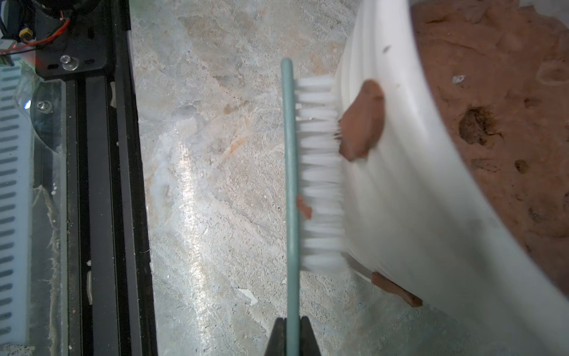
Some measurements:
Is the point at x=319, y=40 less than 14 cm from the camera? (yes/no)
No.
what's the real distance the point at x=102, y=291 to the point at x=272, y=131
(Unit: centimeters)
Estimated: 21.5 cm.
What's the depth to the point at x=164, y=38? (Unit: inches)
About 8.4 in.
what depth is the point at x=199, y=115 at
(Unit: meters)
0.209 m.
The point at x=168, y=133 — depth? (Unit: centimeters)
Roughly 20.5 cm.
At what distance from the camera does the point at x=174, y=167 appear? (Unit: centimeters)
Approximately 20.2 cm.
